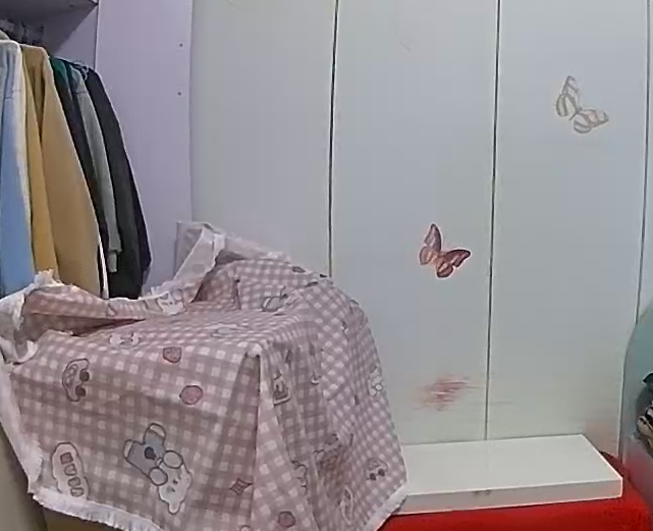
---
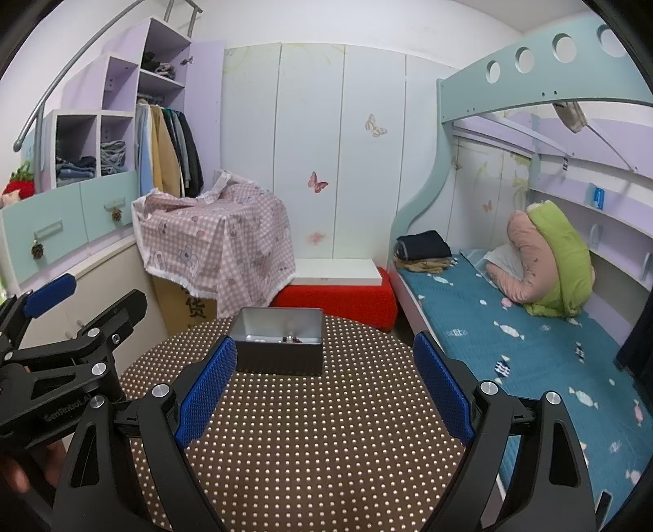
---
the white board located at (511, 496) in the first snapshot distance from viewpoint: 1.28 metres
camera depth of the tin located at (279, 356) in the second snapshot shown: 0.36 metres
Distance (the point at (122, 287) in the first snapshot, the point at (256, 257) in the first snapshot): 0.32 metres
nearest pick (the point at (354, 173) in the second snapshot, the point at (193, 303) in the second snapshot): the point at (193, 303) in the second snapshot
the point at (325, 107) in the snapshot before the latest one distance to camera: 1.56 metres
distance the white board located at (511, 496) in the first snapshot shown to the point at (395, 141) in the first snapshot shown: 0.90 metres
